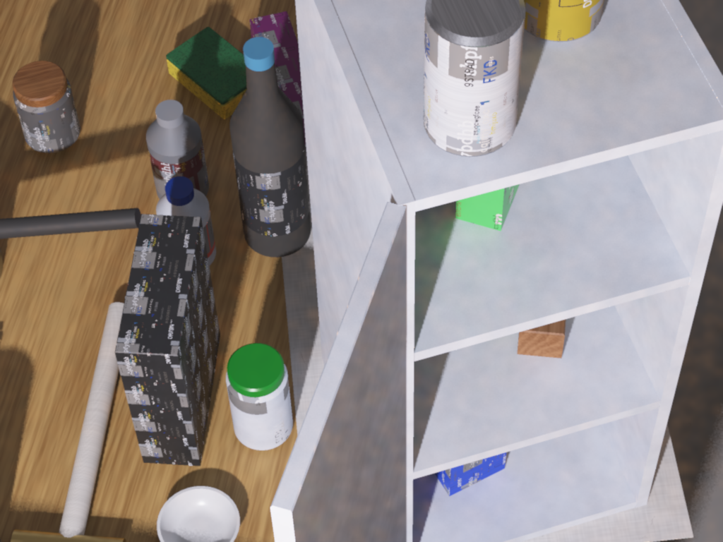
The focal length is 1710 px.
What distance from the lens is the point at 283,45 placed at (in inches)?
79.96

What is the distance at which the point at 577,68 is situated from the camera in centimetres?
125.0

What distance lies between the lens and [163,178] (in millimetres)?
1906

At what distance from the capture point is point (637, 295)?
4.528 feet

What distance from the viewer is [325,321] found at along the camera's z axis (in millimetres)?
1721

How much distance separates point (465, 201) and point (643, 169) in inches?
6.12

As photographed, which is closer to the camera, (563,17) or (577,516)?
(563,17)

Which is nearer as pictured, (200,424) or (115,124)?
(200,424)

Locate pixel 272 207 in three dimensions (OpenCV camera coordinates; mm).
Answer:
(-95, -67, 1827)

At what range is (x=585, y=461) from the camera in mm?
1733

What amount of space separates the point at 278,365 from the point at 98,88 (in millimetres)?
538

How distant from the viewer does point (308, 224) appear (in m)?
1.895

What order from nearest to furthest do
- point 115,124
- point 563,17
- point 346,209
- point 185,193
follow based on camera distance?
1. point 563,17
2. point 346,209
3. point 185,193
4. point 115,124

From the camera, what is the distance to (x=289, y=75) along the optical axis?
200.4 centimetres

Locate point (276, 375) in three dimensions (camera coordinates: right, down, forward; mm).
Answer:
(-83, 102, 1674)

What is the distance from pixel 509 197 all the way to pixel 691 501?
57.16 inches

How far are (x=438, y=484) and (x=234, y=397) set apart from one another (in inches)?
8.86
